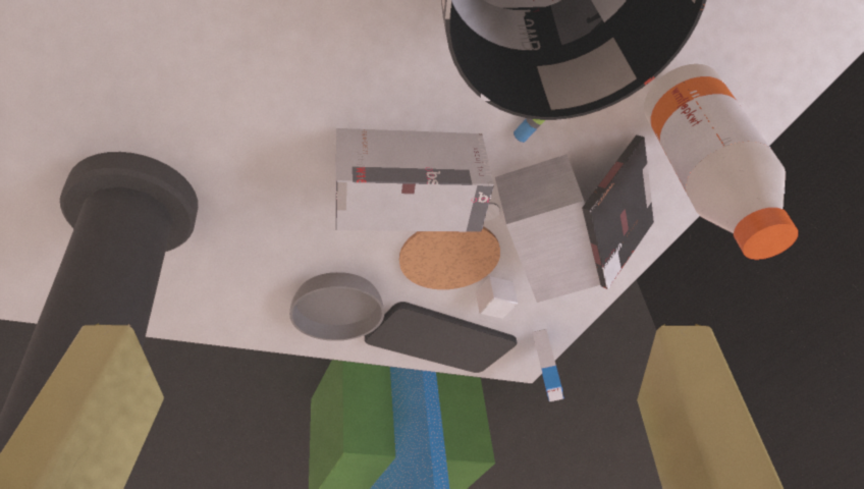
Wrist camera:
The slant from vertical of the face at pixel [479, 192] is 90°.
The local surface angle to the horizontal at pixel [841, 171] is 90°.
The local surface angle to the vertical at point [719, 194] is 27°.
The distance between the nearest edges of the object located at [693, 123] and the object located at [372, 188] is 117 mm.
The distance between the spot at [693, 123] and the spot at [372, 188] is 208 mm.
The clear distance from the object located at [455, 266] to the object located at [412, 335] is 29 mm.
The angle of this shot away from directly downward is 49°.
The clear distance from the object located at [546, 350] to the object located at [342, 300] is 170 mm.
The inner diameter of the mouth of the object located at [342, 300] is 80 mm.
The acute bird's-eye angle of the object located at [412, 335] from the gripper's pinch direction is 36°.
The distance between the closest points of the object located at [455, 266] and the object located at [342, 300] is 29 mm.
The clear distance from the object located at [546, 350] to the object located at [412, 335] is 18 mm.
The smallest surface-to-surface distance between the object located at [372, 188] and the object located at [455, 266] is 45 mm.
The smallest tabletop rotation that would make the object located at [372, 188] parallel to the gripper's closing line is 9°.
